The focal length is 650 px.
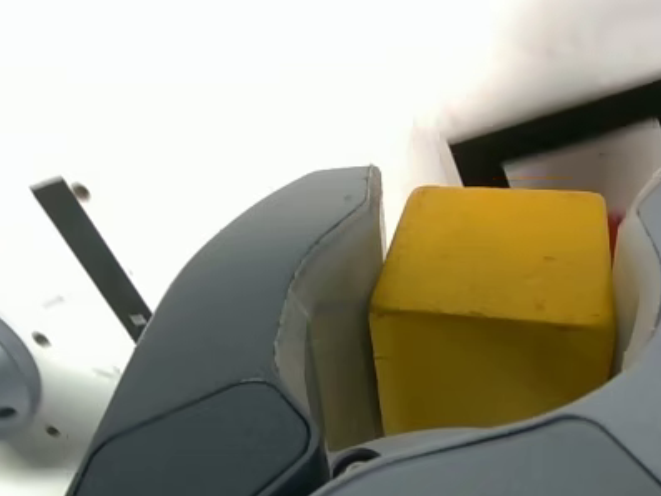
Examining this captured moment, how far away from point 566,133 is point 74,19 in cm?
20.1

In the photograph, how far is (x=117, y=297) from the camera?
33.4 cm

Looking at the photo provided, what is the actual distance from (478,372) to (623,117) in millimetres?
171

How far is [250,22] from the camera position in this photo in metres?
0.251

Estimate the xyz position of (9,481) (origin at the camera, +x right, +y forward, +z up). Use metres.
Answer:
(-0.203, 0.431, -0.149)

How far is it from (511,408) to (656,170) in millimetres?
176

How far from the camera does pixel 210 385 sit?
0.251 ft

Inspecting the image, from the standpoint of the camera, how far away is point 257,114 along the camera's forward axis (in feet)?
0.884

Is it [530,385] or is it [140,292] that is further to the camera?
[140,292]

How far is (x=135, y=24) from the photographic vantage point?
26.1 centimetres

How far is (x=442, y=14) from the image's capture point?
0.768 ft

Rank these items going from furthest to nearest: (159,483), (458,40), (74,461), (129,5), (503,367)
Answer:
(74,461) > (129,5) > (458,40) > (503,367) > (159,483)

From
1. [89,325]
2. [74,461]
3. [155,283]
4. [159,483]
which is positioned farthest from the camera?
[74,461]

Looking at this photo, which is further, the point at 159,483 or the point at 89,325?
the point at 89,325

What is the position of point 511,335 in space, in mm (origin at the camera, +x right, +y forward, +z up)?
(29, 102, -14)

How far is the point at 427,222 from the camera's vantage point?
0.121 metres

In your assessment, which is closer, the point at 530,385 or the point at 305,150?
the point at 530,385

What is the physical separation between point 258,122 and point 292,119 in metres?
0.015

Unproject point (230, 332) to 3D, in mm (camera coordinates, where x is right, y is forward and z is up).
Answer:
(-12, 83, -11)

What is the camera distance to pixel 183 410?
0.074 m

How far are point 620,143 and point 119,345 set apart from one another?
10.37 inches

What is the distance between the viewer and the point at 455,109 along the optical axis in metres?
0.250
